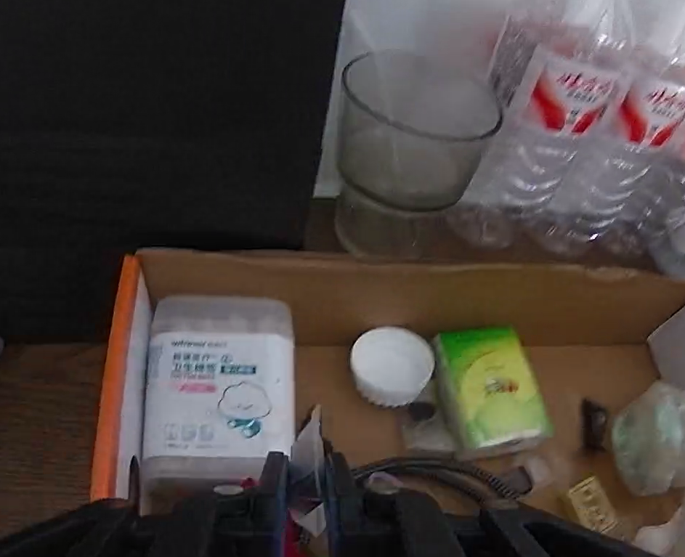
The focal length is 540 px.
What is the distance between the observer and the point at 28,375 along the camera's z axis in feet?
0.81

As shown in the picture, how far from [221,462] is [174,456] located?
0.02 metres

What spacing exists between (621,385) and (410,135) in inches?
8.05

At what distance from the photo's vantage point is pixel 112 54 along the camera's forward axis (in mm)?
157

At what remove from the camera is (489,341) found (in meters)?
0.28

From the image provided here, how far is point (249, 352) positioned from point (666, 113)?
0.27m

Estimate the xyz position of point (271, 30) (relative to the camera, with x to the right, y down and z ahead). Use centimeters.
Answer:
(-2.1, -7.9, 15.8)

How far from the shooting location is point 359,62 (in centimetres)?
28.5

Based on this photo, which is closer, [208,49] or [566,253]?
[208,49]

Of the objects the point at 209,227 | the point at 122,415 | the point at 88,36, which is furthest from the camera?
the point at 209,227

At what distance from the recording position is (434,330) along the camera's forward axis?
0.29 m

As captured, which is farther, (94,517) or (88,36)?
(88,36)

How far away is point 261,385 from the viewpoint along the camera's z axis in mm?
221

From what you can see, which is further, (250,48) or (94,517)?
(250,48)

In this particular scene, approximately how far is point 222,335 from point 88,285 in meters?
0.07

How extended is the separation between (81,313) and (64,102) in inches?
4.79

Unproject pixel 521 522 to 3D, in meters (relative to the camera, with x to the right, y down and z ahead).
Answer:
(0.032, 0.041, 0.083)

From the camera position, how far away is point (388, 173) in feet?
0.90

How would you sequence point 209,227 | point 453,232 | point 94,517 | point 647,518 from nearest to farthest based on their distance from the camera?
1. point 94,517
2. point 209,227
3. point 647,518
4. point 453,232

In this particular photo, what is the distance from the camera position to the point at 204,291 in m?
0.24

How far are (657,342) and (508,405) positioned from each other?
14.4cm

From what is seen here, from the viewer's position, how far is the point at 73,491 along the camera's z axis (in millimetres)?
216

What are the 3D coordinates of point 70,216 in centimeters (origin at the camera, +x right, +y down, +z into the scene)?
(-11.4, -2.9, 20.8)
